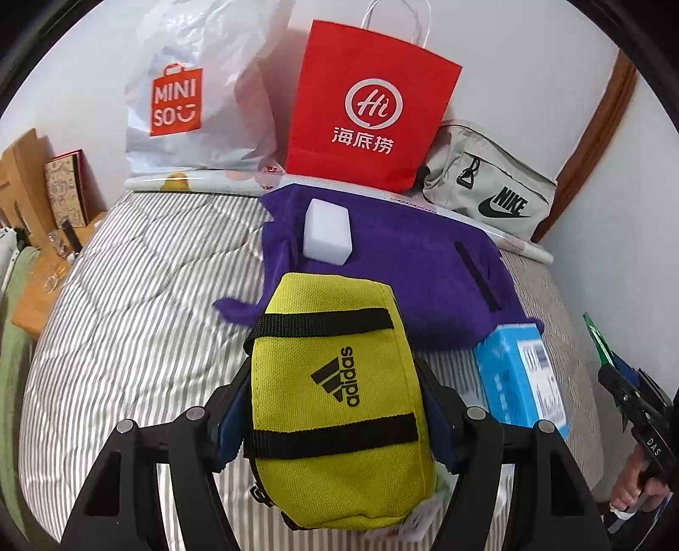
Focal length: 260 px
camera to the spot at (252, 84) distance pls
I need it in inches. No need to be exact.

About 10 inches from the camera.

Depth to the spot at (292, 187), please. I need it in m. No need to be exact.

Estimated at 0.32 meters.

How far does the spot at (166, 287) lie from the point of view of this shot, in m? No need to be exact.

Roughly 0.24 meters.

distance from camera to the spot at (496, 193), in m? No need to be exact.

I'd estimate 0.39 meters.

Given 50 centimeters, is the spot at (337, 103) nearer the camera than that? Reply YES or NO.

YES.

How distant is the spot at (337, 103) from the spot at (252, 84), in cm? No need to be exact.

Looks like 13 centimeters.

